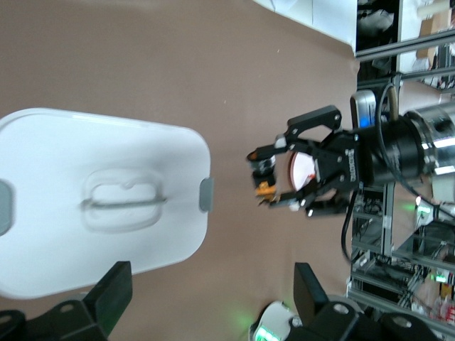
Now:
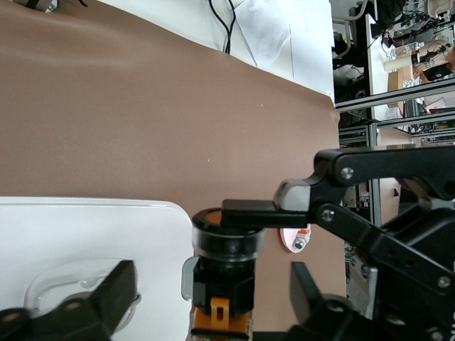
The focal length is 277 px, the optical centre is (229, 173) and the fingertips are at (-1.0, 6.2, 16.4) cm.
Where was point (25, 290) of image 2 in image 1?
[81, 183]
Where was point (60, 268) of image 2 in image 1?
[106, 171]
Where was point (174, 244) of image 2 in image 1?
[193, 164]
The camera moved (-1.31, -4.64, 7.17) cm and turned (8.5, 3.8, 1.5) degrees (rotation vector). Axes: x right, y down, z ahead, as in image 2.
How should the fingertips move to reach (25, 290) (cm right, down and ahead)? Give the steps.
In image 1: (81, 183)
Lens distortion: small
With the camera's turn undone = (81, 183) rotated by (-8.5, -3.8, -1.5) degrees = (54, 230)
Shift in y = 230 - 290 = -60 px
Pixels from centre = 230 - 173 = 57 px
Depth = (focal length * move down - pixels from centre * move ahead) / shift = (277 * (-4.64) - 57 * 7.17) / (-60) = (-1285.28 - 408.69) / (-60) = -1693.97 / (-60) = 28.2 cm
Right of the camera: about -21.1 cm
Down from the camera: about 12.1 cm
From the fingertips = (right, down, depth) - fingertips = (-21.1, 12.1, 28.2) - (-1.0, 6.2, 16.4) = (-20.1, 5.9, 11.8) cm
Between the fingers? no
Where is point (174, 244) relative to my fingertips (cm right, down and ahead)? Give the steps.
In image 1: (193, 164)
Lens distortion: small
With the camera's turn undone = (193, 164) rotated by (-8.5, -3.8, -1.5) degrees = (174, 207)
Shift in y = 207 - 244 = -37 px
Pixels from centre = 207 - 173 = 34 px
Depth = (focal length * move down - pixels from centre * move ahead) / shift = (277 * (-4.64) - 34 * 7.17) / (-37) = (-1285.28 - 243.78) / (-37) = -1529.06 / (-37) = 41.3 cm
Right of the camera = (x - centre x) * depth / focal length = (174 - 229) * 41.3 / 277 = -8.2 cm
Down from the camera = (y - centre y) * depth / focal length = (244 - 173) * 41.3 / 277 = 10.6 cm
From the fingertips = (right, down, depth) - fingertips = (-8.2, 10.6, 41.3) - (-1.0, 6.2, 16.4) = (-7.2, 4.4, 24.9) cm
Between the fingers? no
